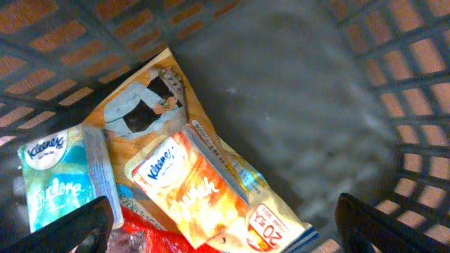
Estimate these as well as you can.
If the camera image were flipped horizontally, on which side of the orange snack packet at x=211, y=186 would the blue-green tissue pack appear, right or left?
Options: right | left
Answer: right
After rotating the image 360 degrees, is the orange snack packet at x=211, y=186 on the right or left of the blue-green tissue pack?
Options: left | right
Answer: right
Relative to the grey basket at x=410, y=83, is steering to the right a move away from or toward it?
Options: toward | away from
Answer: toward
